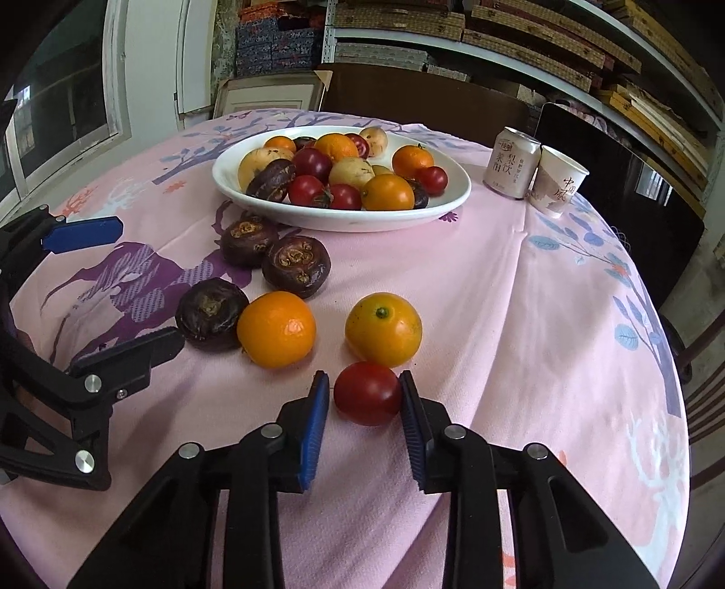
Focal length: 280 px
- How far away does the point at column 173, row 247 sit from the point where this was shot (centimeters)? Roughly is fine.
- From the lens, the point at column 173, row 247 is about 18cm away.
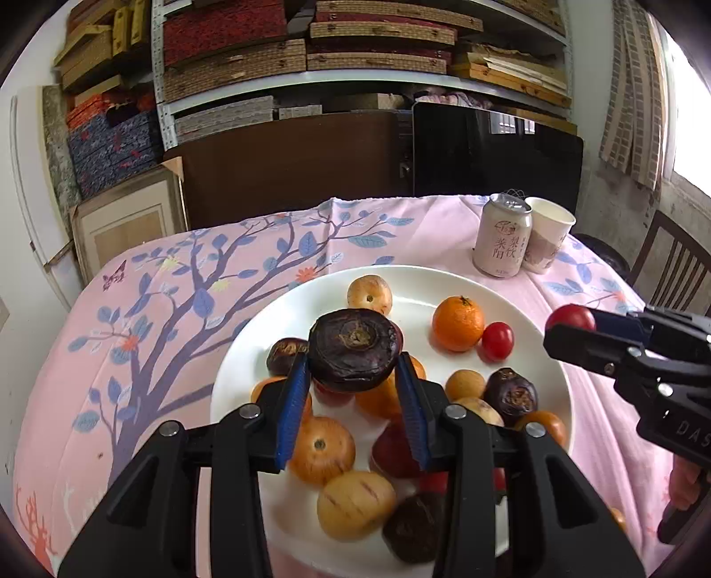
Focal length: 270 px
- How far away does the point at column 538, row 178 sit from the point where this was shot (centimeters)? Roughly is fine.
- From the lens, the point at column 538, row 178 is about 93cm away.
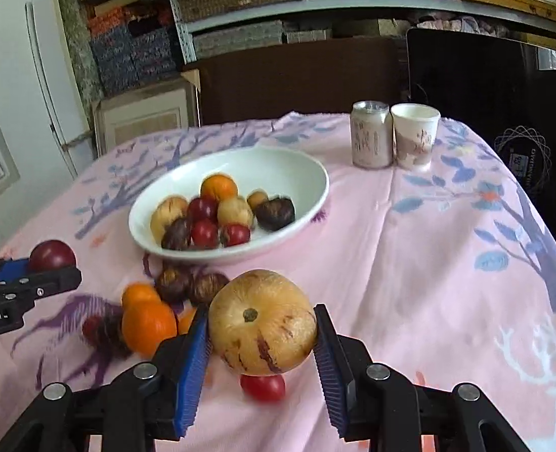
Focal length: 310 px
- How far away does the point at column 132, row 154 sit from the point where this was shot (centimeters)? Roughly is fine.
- From the lens, the point at column 132, row 154 is about 67cm away.
